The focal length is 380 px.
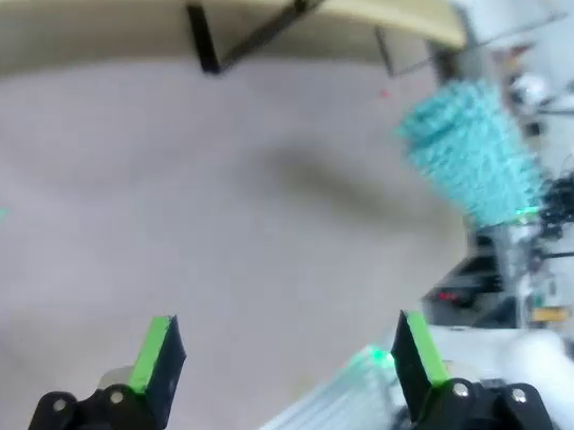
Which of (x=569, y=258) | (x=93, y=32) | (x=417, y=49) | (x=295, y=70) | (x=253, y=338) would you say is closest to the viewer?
(x=93, y=32)

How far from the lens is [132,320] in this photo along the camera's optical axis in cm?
34.2

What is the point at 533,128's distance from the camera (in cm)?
165.1

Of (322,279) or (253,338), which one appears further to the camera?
(322,279)

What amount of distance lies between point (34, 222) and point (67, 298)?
75 mm

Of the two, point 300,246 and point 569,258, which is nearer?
point 300,246

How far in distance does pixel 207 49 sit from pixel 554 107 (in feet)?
5.871

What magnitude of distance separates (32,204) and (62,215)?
0.103 feet

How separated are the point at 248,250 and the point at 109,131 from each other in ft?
0.674

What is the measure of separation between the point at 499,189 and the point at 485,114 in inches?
4.08

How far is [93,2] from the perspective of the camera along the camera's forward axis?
0.346 m

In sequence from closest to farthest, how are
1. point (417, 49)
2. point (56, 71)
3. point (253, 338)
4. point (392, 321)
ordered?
point (56, 71), point (253, 338), point (392, 321), point (417, 49)

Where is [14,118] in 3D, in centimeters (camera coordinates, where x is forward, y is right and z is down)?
(28.8, -25.4, -9.1)

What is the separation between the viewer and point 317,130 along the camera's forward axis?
540 millimetres

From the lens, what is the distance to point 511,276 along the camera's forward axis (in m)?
1.445

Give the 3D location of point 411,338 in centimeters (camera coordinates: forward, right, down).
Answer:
(11.8, 4.1, 4.1)

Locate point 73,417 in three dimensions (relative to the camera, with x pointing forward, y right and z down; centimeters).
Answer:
(8.0, -5.6, 5.4)

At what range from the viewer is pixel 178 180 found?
395 millimetres

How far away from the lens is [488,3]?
155.8cm

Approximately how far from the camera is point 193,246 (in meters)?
0.398

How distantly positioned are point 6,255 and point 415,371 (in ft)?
1.081

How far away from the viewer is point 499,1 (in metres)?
1.568

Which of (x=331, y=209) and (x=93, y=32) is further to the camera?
(x=331, y=209)
